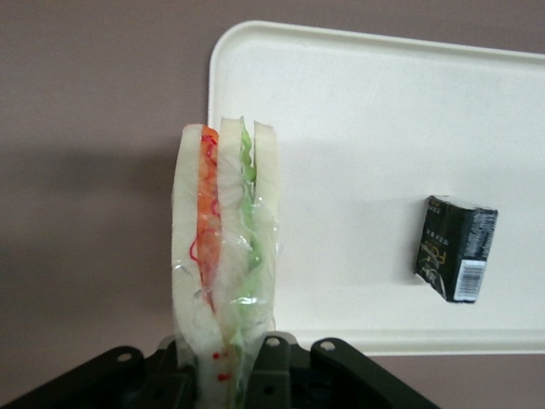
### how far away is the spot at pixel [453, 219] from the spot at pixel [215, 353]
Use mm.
I get 208 millimetres.

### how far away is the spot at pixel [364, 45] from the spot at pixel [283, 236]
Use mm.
I get 165 millimetres.

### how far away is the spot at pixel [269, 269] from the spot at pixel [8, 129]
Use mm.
I get 238 millimetres.

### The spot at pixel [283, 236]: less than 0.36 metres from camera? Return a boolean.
True

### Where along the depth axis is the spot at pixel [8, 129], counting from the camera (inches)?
It's about 9.6 inches away.

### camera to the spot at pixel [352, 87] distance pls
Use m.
The depth is 0.262 metres.

